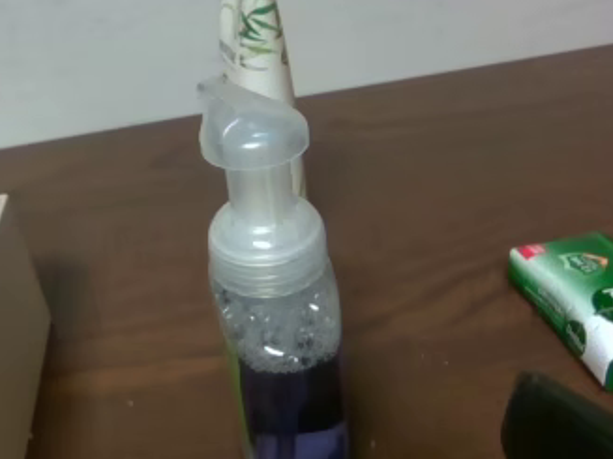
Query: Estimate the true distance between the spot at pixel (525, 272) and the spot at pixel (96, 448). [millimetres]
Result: 242 mm
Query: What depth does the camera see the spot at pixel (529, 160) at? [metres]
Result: 0.498 m
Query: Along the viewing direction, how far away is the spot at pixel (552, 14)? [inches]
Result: 24.9 in
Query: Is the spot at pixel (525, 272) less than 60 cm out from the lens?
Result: yep
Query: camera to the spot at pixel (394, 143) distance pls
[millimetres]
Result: 533 mm
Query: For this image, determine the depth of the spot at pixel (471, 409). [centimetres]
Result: 30.7 cm
